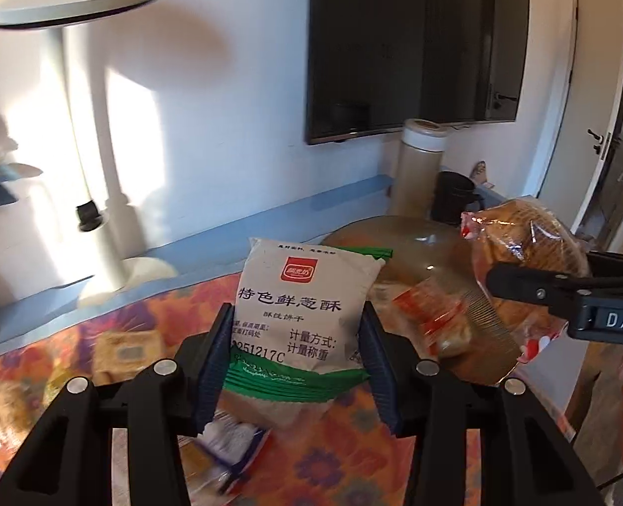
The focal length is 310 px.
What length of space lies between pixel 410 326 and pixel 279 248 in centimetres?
21.3

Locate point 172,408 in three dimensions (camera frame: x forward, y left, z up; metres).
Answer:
(0.061, 0.032, -0.038)

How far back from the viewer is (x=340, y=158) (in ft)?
1.930

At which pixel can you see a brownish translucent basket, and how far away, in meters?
[419,249], 0.405 meters

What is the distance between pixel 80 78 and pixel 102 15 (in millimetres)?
222

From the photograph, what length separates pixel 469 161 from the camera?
982 millimetres

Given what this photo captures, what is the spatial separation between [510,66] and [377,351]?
1.013 metres

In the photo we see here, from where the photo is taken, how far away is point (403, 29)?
37.5 cm

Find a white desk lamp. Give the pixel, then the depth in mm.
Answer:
(68,133), 238 mm

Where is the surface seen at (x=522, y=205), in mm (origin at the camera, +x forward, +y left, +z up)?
(152, -128, 26)

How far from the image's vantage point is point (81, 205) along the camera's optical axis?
0.278 metres

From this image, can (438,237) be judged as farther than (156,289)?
Yes

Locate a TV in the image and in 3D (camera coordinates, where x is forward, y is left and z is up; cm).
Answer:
[414,26], at (38.2, -17.6, 36.8)

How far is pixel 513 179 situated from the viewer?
5.057ft

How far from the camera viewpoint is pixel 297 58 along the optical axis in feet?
1.345

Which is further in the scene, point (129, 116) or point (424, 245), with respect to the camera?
point (424, 245)

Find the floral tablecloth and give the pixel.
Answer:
[319, 477]

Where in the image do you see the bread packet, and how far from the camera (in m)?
[523,259], 0.141 m

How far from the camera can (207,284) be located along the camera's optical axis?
1.221ft

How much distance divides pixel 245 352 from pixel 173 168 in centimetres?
37.5

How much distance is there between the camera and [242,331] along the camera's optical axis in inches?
4.22

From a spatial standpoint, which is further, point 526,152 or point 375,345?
point 526,152
